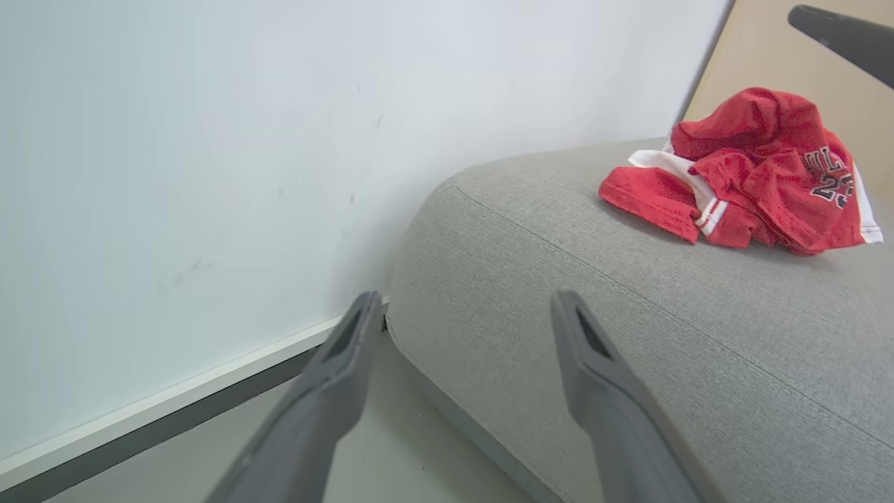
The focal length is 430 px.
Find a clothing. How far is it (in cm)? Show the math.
Location: (750, 179)
Edge pixels: (737, 248), (752, 89)
Size in pixels = sqrt((752 - 737)^2 + (248 - 89)^2) = 160 px
Real size ≈ 13.8 cm
Depth = focal length * real size / size in pixels = 430 * 13.8 / 160 = 37.1 cm
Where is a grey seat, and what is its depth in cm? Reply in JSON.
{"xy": [788, 349], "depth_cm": 30.6}
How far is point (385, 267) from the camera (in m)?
0.610
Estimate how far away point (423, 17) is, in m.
0.448
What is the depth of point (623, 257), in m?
0.366
